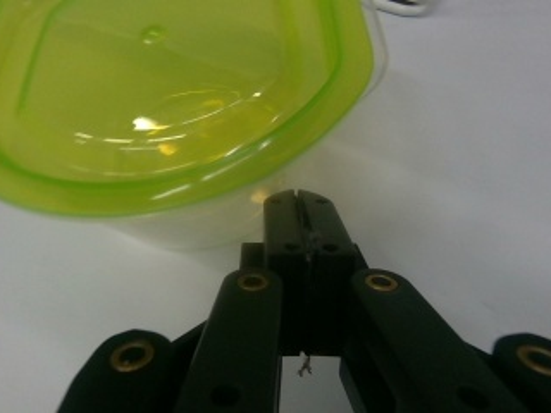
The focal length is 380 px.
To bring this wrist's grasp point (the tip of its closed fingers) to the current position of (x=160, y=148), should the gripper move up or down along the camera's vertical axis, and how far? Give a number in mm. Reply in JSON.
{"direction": "up", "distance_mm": 27}

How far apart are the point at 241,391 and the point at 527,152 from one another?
0.471 feet

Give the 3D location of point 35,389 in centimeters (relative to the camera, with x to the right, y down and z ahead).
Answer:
(-7.5, 5.7, 11.2)

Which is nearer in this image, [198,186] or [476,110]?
[198,186]

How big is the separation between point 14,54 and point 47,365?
0.143 m

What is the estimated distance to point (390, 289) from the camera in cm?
7.0

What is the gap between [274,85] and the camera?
144 millimetres

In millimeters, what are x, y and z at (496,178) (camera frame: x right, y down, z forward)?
(80, -10, 139)

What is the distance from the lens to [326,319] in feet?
0.254

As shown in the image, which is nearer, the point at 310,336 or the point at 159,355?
the point at 159,355

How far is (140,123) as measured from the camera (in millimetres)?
139

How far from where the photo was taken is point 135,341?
0.195 feet

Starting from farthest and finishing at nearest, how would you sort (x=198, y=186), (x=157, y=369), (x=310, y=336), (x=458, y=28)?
(x=458, y=28) > (x=198, y=186) > (x=310, y=336) > (x=157, y=369)

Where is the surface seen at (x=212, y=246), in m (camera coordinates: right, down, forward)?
(-0.018, 0.012, 0.109)

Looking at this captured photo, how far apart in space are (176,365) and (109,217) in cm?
7.2

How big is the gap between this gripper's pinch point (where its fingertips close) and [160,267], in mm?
45

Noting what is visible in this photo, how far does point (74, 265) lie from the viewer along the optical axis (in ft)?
0.426

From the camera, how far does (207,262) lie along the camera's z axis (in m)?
0.109

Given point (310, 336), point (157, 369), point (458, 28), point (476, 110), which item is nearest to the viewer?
point (157, 369)

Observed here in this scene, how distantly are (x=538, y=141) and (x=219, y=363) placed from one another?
149mm

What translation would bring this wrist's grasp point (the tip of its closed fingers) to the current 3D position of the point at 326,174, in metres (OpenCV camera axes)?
(0.015, -0.018, 0.027)

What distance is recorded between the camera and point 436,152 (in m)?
0.145

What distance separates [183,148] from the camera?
127mm

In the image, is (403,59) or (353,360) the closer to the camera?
(353,360)

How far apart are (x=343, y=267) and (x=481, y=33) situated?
15.3 centimetres

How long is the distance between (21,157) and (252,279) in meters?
0.116

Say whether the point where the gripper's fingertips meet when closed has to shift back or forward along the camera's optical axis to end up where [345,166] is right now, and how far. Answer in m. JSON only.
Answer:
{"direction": "forward", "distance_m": 0.031}
